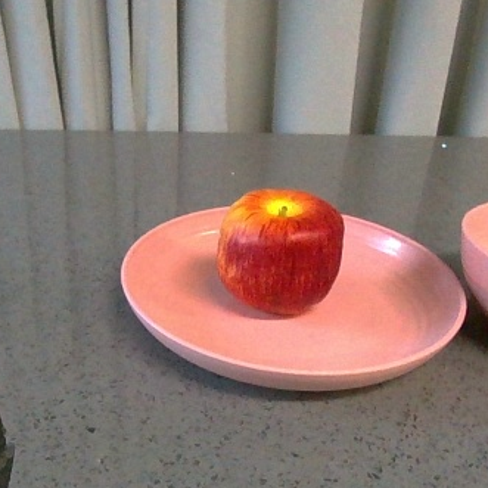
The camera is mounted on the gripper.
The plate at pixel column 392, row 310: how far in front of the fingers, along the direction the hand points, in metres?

0.220 m forward.

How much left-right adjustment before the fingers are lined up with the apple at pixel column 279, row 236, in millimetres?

About 39 mm to the right.

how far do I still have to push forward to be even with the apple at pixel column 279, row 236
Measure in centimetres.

Roughly 20.3 cm ahead of the tips.

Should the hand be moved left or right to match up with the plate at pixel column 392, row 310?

Right, no doubt.

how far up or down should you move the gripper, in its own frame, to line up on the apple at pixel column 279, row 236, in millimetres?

It's 60 mm down.

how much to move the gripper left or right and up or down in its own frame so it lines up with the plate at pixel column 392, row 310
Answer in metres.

The gripper should go 0.113 m to the right and 0.116 m down.

